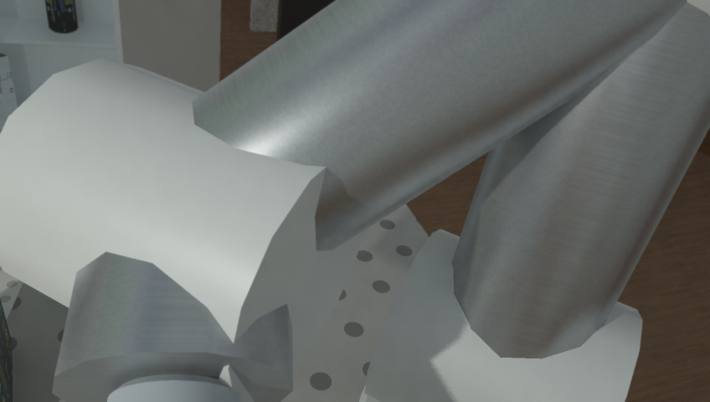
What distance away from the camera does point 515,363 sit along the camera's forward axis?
279mm

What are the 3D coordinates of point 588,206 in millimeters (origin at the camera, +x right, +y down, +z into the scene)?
(94, 2, 237)

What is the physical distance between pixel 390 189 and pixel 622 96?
0.299 feet

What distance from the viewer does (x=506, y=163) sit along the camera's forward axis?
10.05 inches

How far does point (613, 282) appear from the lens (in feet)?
0.850

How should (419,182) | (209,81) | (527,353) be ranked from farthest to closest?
1. (209,81)
2. (527,353)
3. (419,182)

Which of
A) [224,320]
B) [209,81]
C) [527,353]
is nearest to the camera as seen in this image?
[224,320]

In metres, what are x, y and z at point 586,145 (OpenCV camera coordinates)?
(0.089, -0.021, 0.226)

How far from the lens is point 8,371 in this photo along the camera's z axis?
14.81 inches

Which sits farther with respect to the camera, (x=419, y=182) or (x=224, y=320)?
(x=419, y=182)

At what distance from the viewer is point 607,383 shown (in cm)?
26.9

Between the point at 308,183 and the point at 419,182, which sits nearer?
the point at 308,183

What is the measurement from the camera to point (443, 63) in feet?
0.625

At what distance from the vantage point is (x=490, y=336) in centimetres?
28.1

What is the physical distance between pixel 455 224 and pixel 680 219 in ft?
3.124

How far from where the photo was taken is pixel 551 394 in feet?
0.895

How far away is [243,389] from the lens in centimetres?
20.8

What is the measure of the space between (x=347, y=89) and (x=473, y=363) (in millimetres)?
157

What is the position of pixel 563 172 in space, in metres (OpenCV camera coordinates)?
(0.083, -0.011, 0.235)

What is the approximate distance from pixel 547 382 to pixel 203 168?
0.186 meters

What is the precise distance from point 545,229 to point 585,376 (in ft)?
0.252

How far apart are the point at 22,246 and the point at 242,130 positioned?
0.304 ft

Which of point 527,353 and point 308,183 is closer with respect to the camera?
point 308,183
